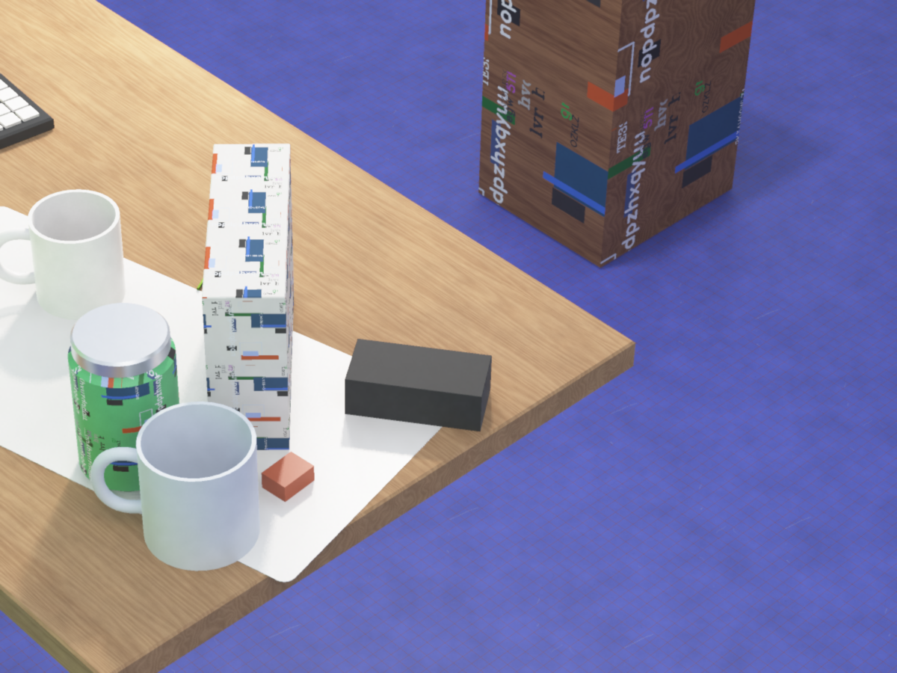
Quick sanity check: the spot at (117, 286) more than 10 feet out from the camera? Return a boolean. false
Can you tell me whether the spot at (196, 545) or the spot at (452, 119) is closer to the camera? spot at (196, 545)
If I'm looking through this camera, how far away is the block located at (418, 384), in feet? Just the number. 5.9
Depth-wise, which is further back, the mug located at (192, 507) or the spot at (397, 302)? spot at (397, 302)
